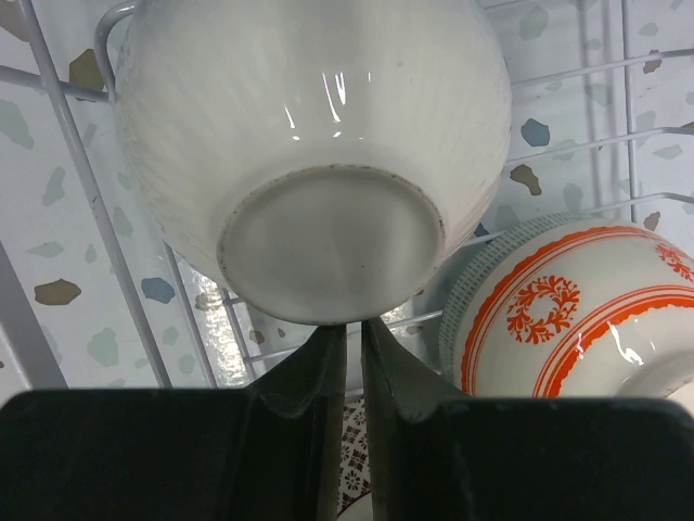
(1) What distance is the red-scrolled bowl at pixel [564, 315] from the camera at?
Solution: 14.5 centimetres.
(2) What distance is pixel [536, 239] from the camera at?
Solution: 16.9 centimetres.
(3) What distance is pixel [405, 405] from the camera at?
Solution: 6.9 centimetres.
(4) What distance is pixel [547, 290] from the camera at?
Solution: 15.1 centimetres.
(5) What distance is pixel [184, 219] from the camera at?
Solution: 10.2 centimetres.
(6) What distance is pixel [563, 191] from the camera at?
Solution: 21.3 centimetres.
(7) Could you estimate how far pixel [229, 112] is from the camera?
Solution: 8.6 centimetres.
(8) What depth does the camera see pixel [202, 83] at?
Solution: 8.6 centimetres.
